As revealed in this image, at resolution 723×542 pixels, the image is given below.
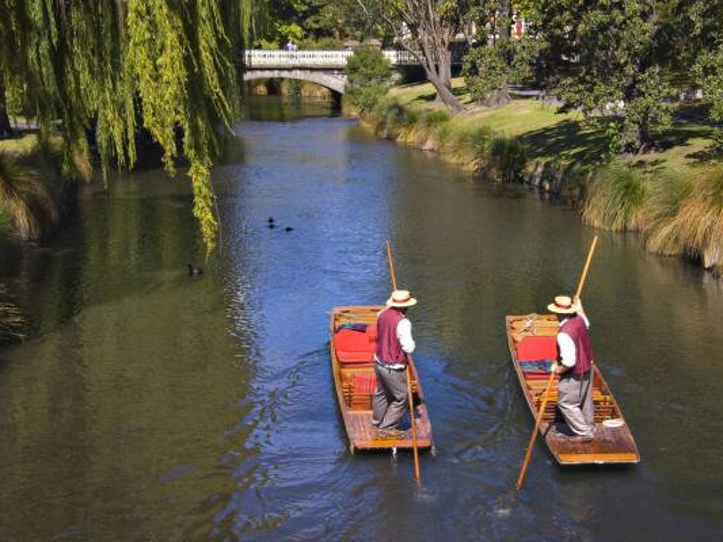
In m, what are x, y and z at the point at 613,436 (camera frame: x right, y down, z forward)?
(3.07, 2.02, 12.31)

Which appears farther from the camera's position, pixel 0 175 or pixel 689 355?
pixel 0 175

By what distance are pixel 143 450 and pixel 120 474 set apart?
731mm

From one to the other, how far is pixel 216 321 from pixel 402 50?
54.1 m

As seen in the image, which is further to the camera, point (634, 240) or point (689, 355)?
point (634, 240)

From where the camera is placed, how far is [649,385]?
15125 mm

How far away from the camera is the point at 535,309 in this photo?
19.2 m

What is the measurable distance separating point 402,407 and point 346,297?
764cm

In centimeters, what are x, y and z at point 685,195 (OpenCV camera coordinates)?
(724, -168, 2255)

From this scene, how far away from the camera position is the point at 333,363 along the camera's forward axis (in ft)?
49.0

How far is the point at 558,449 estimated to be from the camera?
12086mm

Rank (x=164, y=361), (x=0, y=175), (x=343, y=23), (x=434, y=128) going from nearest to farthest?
(x=164, y=361) < (x=0, y=175) < (x=434, y=128) < (x=343, y=23)

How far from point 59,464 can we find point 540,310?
32.1 ft

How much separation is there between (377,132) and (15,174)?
2887 cm

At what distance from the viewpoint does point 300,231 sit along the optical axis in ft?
87.0

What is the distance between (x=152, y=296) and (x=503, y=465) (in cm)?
984

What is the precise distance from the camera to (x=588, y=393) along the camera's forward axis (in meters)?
12.4

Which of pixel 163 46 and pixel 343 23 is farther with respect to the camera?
pixel 343 23

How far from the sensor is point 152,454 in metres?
12.9

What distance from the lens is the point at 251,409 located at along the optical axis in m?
14.4

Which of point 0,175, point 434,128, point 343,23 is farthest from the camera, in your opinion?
point 343,23

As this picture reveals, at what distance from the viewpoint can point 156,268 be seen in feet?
73.2

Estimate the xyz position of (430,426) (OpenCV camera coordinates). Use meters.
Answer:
(0.90, 2.02, 13.20)
